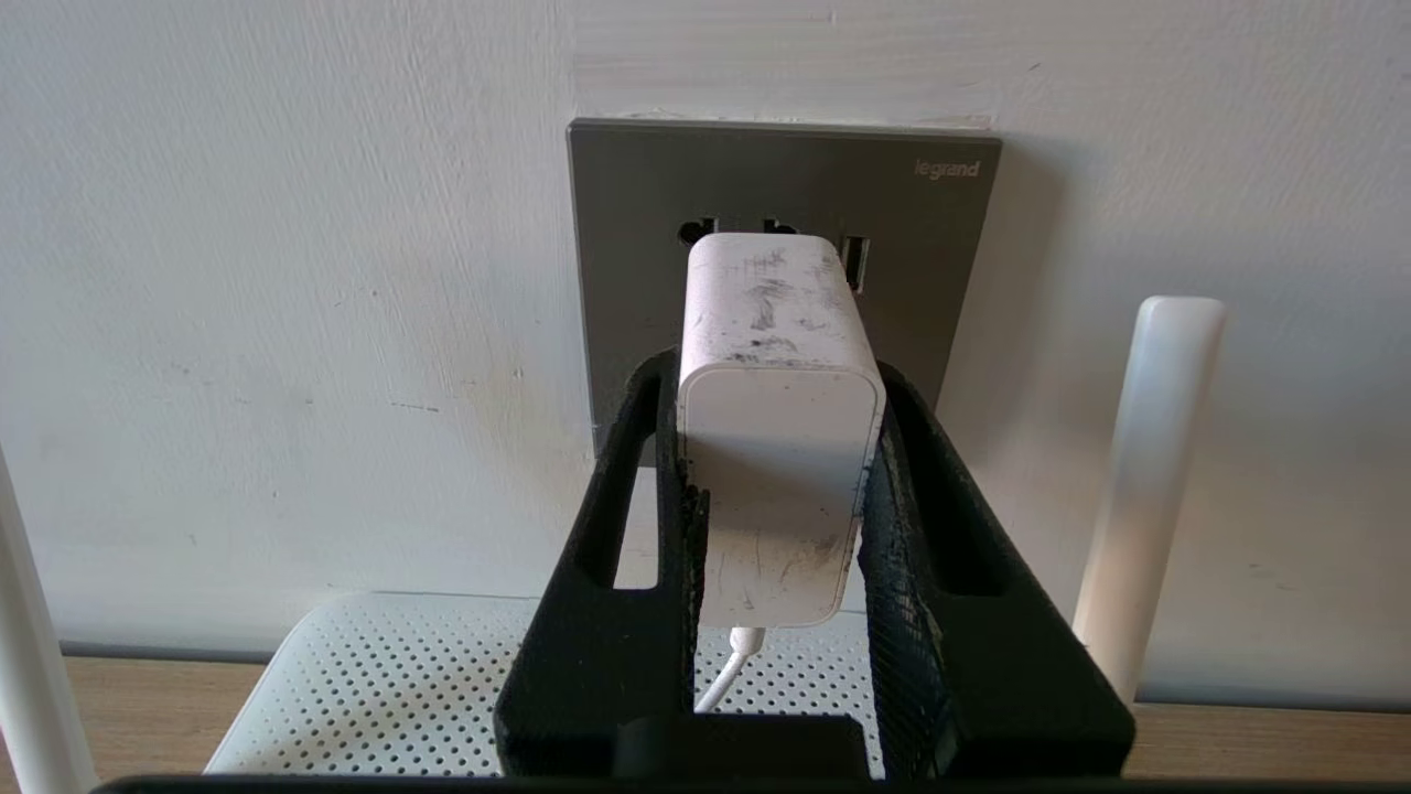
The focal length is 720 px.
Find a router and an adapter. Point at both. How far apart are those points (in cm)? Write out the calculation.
Router: pixel (375, 684), depth ≈ 22.1 cm
Adapter: pixel (777, 441), depth ≈ 10.7 cm
Gap across the image ≈ 13.9 cm
Depth gap = 22.1 − 10.7 = 11.4 cm
Total distance = √(gap across the image² + depth gap²) = √(13.9² + 11.4²) = 18.0 cm
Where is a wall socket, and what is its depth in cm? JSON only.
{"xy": [915, 277], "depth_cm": 16.7}
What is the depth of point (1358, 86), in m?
0.155
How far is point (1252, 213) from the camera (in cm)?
16.8
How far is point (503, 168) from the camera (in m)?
0.166
